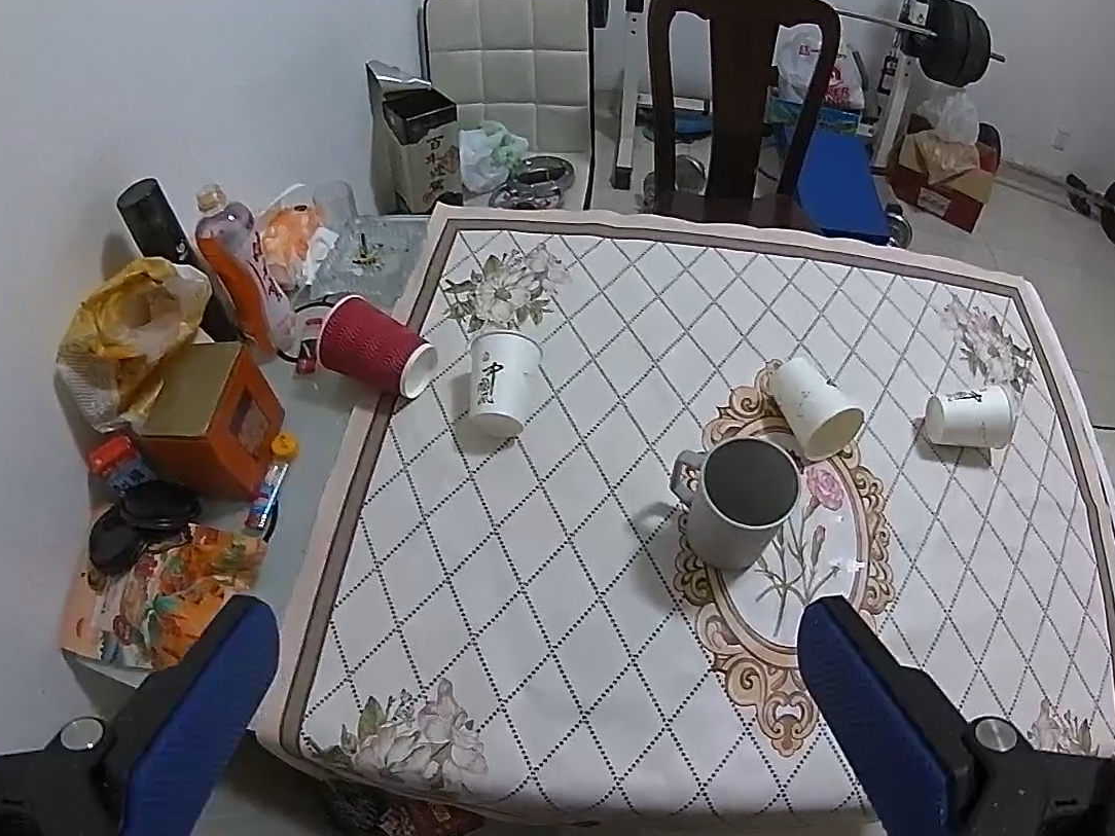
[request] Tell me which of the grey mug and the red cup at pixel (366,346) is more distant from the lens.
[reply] The red cup.
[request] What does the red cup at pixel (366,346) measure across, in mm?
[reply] 73 millimeters.
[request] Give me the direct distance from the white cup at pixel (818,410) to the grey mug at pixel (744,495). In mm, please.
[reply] 127 millimeters.
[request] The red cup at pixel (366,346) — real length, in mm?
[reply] 126 millimeters.
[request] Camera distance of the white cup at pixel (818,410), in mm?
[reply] 548 millimeters.
